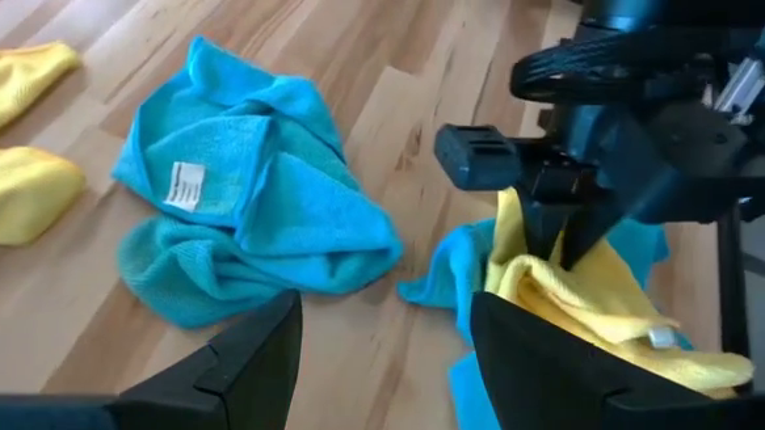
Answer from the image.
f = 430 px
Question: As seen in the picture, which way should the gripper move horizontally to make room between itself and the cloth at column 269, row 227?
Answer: right

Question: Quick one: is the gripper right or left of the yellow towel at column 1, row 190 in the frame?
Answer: right

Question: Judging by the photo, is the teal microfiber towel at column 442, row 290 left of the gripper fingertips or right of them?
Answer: right

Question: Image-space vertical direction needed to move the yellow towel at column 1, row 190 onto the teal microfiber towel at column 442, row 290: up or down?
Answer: down

